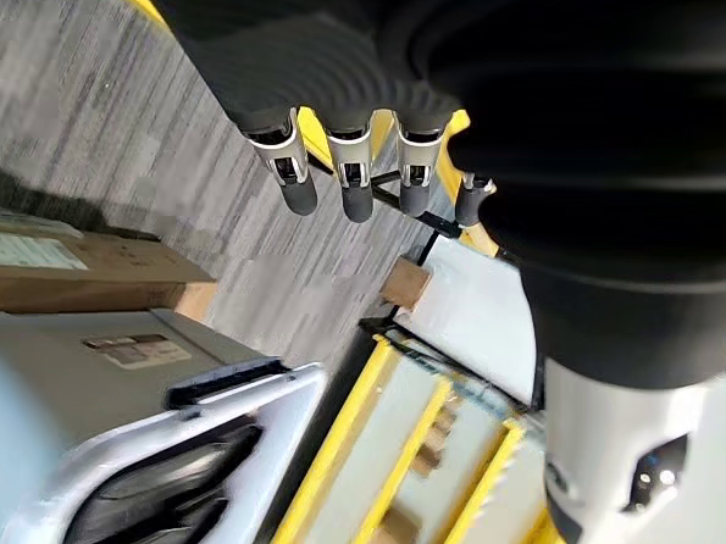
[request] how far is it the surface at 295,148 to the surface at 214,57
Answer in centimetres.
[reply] 6.0 centimetres
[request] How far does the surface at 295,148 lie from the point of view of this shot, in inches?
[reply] 5.4 inches
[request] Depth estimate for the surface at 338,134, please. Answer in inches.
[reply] 5.4 inches
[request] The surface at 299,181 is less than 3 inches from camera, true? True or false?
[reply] false
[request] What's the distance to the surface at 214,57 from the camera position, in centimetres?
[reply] 7.8 centimetres
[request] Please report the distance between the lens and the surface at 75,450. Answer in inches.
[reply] 10.3 inches
